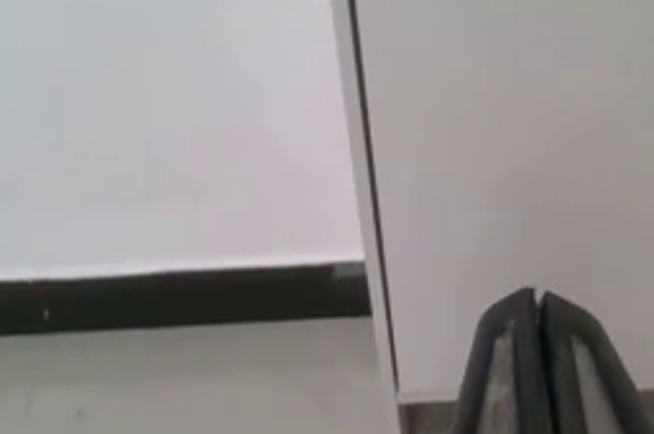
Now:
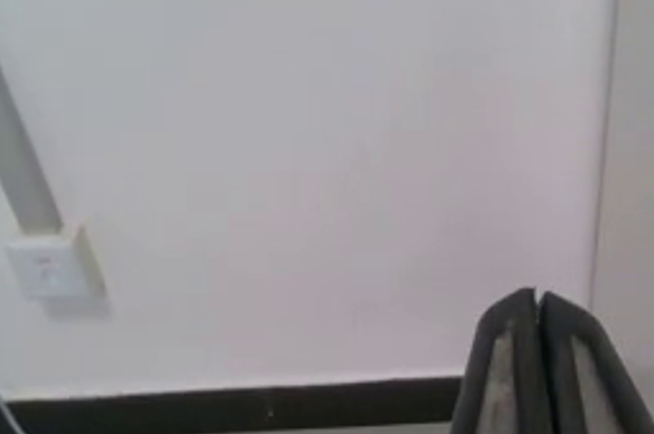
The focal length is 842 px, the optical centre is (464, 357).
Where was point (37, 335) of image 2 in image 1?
out of view
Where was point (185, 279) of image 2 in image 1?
out of view
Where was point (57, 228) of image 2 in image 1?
out of view
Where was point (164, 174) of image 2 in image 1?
out of view
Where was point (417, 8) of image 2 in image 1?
out of view
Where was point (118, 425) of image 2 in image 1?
out of view
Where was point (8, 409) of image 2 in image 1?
out of view
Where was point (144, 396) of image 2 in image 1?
out of view
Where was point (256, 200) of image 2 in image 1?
out of view
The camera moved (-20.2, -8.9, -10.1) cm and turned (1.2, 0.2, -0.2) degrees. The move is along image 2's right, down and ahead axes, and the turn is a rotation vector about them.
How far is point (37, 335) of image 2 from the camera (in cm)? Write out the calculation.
In image 1: out of view, so can't triangulate
Estimated depth ~ 82.2 cm
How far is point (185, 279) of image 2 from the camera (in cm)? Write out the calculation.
In image 1: out of view, so can't triangulate
Estimated depth ~ 79.4 cm
